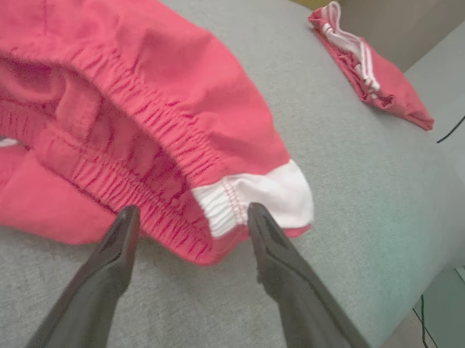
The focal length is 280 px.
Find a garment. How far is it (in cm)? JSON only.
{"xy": [382, 87], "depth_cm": 33.8}
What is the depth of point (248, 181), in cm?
11.5
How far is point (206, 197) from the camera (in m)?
0.105
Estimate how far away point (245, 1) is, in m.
0.356
